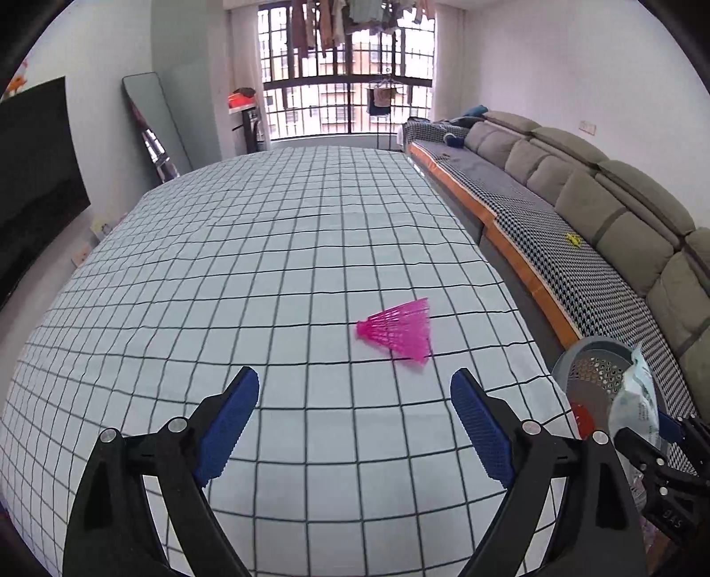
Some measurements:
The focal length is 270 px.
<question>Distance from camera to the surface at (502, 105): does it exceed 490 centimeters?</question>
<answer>no</answer>
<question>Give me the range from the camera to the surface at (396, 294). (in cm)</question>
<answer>30</answer>
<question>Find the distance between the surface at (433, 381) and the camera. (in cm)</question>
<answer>23</answer>
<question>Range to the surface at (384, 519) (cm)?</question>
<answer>14</answer>
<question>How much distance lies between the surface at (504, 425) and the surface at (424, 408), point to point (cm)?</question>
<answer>15</answer>
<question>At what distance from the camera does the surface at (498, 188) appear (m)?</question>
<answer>1.37</answer>
